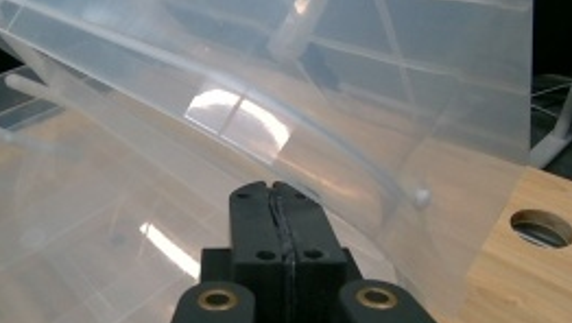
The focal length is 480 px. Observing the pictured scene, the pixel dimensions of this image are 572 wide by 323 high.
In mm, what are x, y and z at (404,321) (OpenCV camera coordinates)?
(16, 22, 66)

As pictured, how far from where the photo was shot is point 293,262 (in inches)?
3.19

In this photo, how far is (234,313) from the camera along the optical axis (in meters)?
0.066

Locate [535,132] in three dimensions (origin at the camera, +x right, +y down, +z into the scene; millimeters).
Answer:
(864, -99, 1769)

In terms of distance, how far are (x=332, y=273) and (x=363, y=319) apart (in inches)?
0.56

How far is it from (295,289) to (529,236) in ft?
1.360

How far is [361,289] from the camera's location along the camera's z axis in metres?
0.073

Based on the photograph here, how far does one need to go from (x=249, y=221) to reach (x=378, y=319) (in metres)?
0.035

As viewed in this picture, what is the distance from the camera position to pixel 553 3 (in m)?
1.878

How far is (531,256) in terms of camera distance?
1.350 ft

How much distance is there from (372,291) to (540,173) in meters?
0.491

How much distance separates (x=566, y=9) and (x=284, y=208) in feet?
6.912

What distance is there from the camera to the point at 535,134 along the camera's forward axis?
1.761 m

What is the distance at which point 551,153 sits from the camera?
5.300 feet

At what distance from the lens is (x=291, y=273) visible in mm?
80

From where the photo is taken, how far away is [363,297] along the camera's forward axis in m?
0.072

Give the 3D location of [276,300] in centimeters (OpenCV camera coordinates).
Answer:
(-0.2, 2.3, 7.9)
